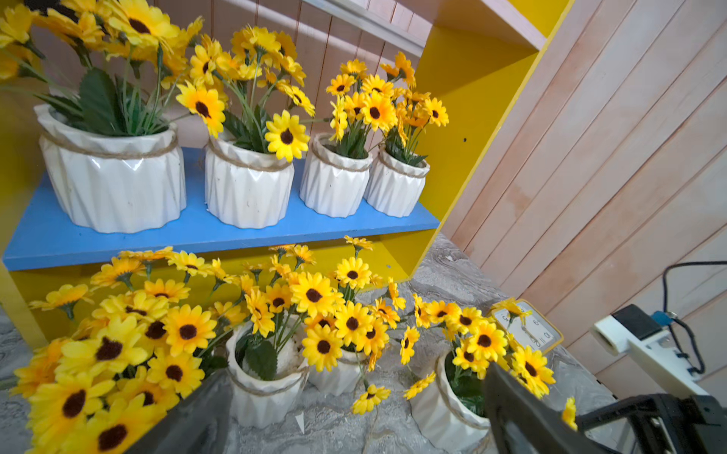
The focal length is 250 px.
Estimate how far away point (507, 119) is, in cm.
65.9
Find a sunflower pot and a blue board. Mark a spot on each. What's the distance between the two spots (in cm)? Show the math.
Sunflower pot: at (334, 183), depth: about 31.8 cm
Blue board: at (66, 238), depth: about 20.1 cm
Difference in the image plane: about 21.1 cm
Depth difference = 31.8 - 20.1 = 11.7 cm
Distance = sqrt(difference in the image plane^2 + depth difference^2) = sqrt(21.1^2 + 11.7^2) = 24.1 cm
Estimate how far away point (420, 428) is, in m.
0.317
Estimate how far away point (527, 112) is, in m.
0.624
